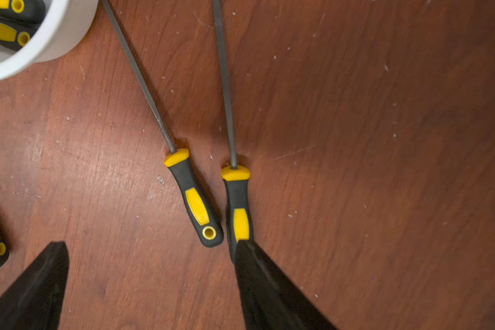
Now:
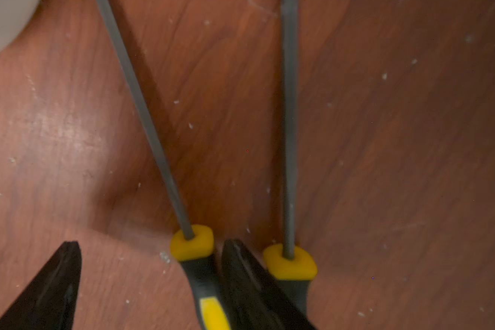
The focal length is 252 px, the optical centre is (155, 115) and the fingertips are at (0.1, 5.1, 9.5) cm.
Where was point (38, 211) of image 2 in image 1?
[81, 152]
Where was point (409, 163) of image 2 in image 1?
[298, 107]
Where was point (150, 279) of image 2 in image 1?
[152, 197]
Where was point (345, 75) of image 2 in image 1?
[253, 57]
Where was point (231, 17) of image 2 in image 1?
[190, 29]
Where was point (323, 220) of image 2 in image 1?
[254, 147]
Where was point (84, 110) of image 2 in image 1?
[111, 85]
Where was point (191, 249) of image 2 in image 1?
[176, 159]
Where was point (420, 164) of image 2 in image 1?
[305, 107]
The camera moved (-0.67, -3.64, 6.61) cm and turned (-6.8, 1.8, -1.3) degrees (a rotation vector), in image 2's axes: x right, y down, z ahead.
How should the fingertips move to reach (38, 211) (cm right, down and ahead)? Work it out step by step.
Same point in image 1: (81, 152)
Lens distortion: small
Corrected for the turn = (81, 152) rotated by (6.8, -1.8, 1.3) degrees = (73, 120)
Disparity in y = 120 - 211 = -91 px
Pixels from centre = 120 - 115 = 5 px
Depth = (focal length · move down - pixels from centre · move ahead) / disparity = (252 · (-3.64) - 5 · 6.61) / (-91) = (-917.28 - 33.05) / (-91) = -950.33 / (-91) = 10.4 cm
Right of the camera ≈ -4.8 cm
Down from the camera ≈ 3.7 cm
Offset = (right, down, depth) - fingertips = (-4.8, 3.7, 10.4) - (0.1, 5.1, 9.5) = (-4.9, -1.4, 0.9) cm
If I closed now, would that point be between the fingertips? maybe
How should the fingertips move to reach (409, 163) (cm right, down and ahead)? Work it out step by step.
Same point in image 1: (298, 107)
Lens distortion: small
Corrected for the turn = (298, 107) rotated by (6.8, -1.8, 1.3) degrees = (290, 80)
Disparity in x = 290 - 409 = -119 px
Pixels from centre = 290 - 155 = 135 px
Depth = (focal length · move right - pixels from centre · move ahead) / disparity = (252 · (-0.67) - 135 · 6.61) / (-119) = (-168.84 - 892.35) / (-119) = -1061.19 / (-119) = 8.9 cm
Right of the camera = (x - centre x) · depth / focal length = (409 - 155) · 8.9 / 252 = 9.0 cm
Down from the camera = (y - centre y) · depth / focal length = (163 - 115) · 8.9 / 252 = 1.7 cm
Offset = (right, down, depth) - fingertips = (9.0, 1.7, 8.9) - (0.1, 5.1, 9.5) = (8.9, -3.4, -0.6) cm
If I closed now, would that point be between the fingertips? no
